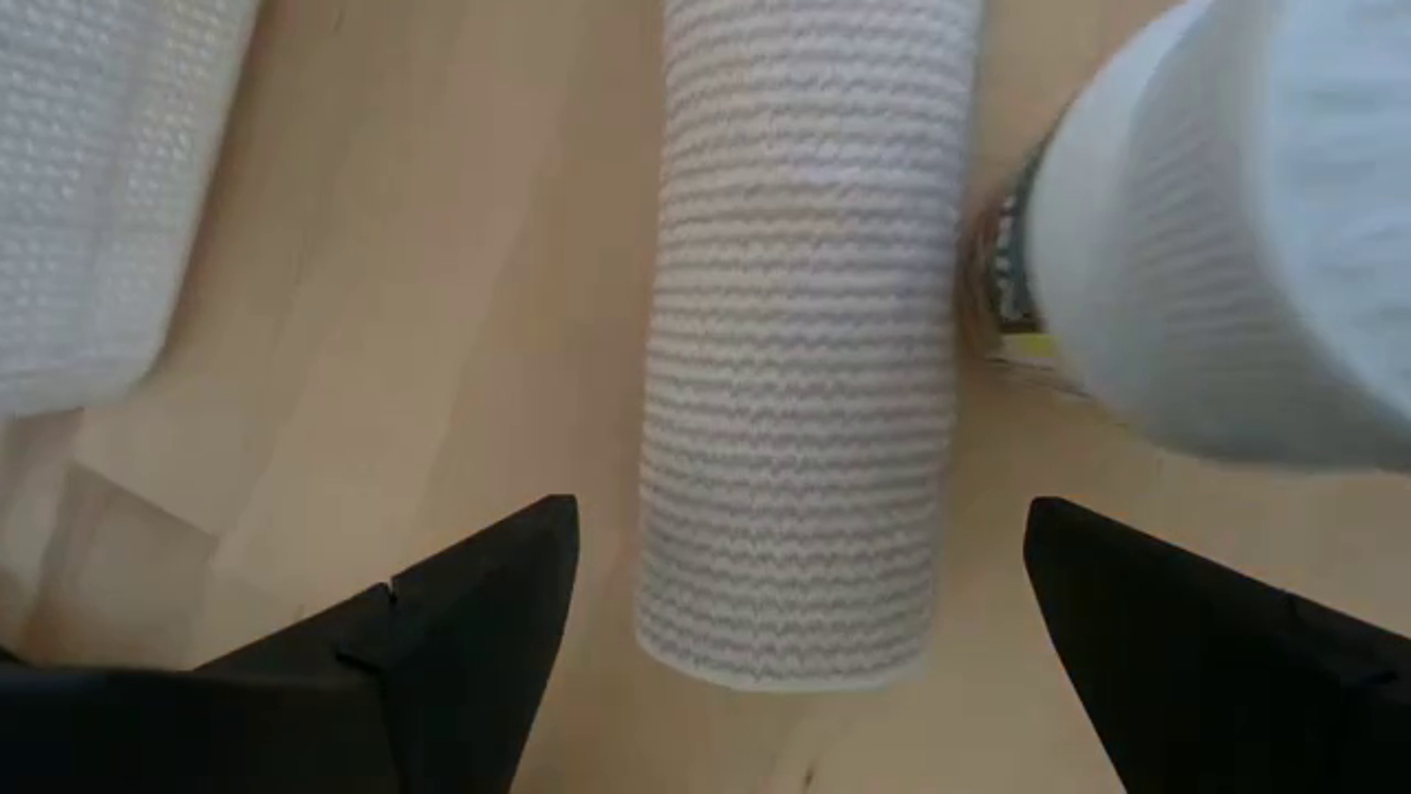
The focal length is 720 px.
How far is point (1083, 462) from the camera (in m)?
0.141
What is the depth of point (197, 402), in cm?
17.4
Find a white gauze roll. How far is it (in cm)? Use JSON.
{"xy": [801, 382], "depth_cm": 10.9}
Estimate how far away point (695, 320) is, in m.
0.115
